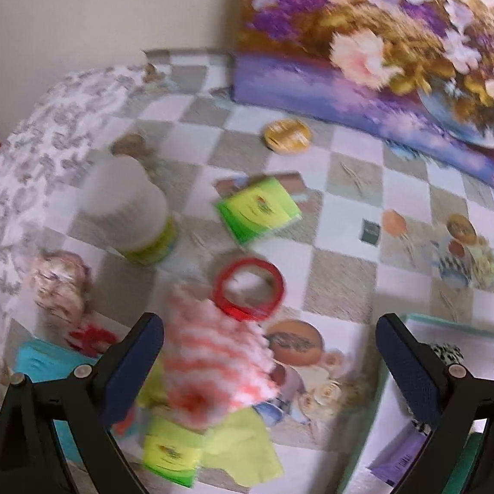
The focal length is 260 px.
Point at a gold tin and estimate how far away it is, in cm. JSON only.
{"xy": [286, 135], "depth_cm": 27.4}
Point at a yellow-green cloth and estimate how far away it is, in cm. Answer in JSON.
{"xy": [243, 445], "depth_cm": 16.8}
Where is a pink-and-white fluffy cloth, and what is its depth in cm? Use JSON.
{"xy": [218, 367], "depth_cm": 14.3}
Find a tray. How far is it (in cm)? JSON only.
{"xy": [475, 333], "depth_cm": 19.1}
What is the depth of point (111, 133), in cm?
29.6
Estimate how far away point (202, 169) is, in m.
0.274
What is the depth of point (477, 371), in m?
0.191
